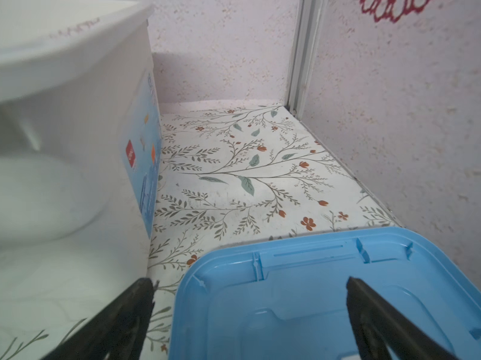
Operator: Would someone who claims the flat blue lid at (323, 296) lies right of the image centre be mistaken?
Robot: No.
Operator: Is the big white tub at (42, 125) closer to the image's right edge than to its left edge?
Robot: No.
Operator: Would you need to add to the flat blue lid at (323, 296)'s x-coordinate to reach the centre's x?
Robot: No.
